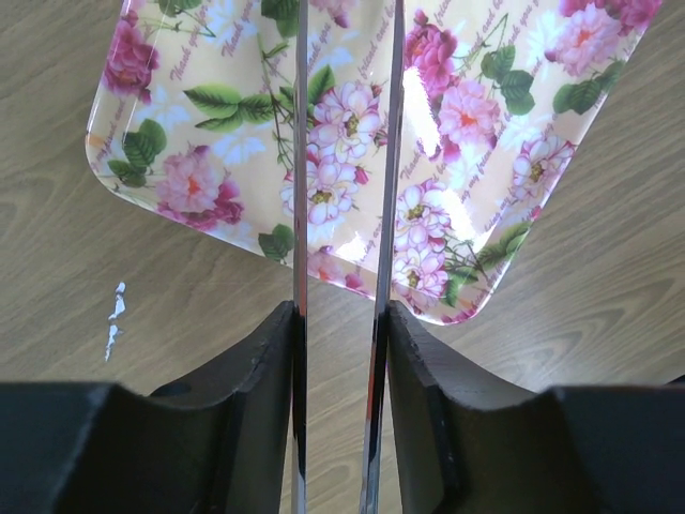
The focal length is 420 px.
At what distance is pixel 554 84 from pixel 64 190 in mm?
251

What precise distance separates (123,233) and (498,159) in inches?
7.81

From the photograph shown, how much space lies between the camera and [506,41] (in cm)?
20.2

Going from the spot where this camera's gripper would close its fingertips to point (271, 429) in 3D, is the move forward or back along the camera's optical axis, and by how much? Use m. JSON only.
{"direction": "back", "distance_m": 0.056}

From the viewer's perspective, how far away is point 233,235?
0.673ft

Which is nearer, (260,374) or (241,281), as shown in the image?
(260,374)

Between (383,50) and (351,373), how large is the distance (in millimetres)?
177

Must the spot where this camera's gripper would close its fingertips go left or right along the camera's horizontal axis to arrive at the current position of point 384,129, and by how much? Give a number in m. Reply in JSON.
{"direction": "right", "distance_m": 0.021}

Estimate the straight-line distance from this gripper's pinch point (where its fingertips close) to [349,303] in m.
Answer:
0.09

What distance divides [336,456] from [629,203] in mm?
236

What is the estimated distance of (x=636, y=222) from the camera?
9.65 inches

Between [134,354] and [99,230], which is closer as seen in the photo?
[99,230]

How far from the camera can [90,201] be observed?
0.676 feet

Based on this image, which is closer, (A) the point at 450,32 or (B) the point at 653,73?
(A) the point at 450,32

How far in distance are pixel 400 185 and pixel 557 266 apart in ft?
0.36

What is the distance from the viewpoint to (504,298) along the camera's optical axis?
250 millimetres

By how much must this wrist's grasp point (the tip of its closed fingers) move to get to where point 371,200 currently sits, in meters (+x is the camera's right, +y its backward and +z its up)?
(0.015, -0.069, 0.049)

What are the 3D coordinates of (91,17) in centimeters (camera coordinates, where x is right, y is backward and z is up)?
(-11.3, -18.3, 10.7)

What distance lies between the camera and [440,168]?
0.715 ft

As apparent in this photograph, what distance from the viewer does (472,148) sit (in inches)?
8.53

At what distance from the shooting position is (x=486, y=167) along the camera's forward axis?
0.725ft

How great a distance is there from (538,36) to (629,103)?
0.07 meters

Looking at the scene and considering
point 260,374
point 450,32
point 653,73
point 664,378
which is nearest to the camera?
point 260,374

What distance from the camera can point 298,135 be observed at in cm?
20.2

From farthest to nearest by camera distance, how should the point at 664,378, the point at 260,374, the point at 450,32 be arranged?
the point at 664,378 → the point at 450,32 → the point at 260,374

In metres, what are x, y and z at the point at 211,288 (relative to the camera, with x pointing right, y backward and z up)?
(-0.073, -0.226, -0.015)

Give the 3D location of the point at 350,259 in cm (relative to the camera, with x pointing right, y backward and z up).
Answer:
(0.2, -22.8, 0.0)
